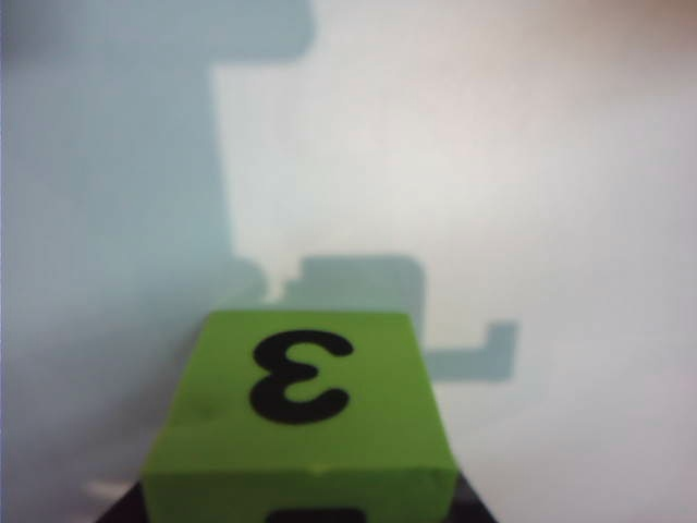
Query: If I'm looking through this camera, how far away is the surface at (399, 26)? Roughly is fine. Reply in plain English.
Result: The distance from the camera to the surface at (399, 26) is 0.10 m.
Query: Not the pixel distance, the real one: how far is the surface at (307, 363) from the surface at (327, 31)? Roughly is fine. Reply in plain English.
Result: The actual distance between the surface at (307, 363) and the surface at (327, 31) is close to 0.07 m.
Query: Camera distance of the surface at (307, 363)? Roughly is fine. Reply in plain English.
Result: The distance between the camera and the surface at (307, 363) comes out to 0.10 m.
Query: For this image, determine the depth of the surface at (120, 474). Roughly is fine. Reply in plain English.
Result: From the viewpoint of this photo, the surface at (120, 474) is 0.14 m away.
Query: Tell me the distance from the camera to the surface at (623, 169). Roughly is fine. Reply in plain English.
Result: As far as I can tell, the surface at (623, 169) is 0.12 m from the camera.
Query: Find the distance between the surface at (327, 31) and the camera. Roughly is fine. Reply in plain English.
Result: From the lens, the surface at (327, 31) is about 0.10 m away.
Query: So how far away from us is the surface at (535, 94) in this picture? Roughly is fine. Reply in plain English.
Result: As far as I can tell, the surface at (535, 94) is 0.11 m from the camera.
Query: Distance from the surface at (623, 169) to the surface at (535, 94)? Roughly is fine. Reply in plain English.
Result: The 3D distance between the surface at (535, 94) and the surface at (623, 169) comes to 0.03 m.
